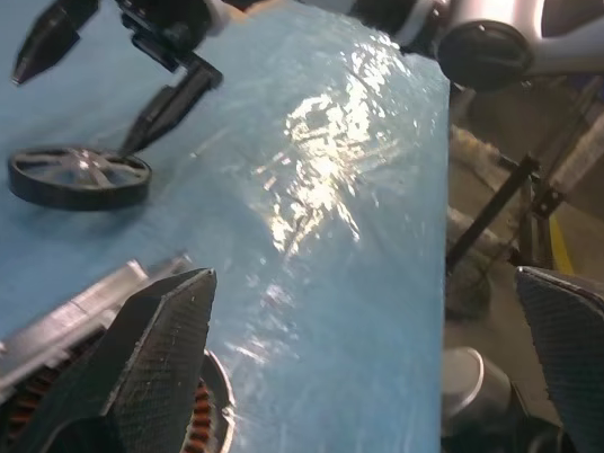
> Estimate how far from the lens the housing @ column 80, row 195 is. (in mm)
The camera is 255 mm from the housing @ column 80, row 195.
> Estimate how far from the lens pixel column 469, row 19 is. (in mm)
It's about 280 mm away.
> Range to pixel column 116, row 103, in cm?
It's roughly 39.3 cm from the lens.
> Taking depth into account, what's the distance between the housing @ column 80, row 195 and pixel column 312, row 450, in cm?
It comes to 19.0 cm.
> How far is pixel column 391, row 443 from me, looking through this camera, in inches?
I'd say 9.6 in.
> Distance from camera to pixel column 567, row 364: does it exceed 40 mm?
yes
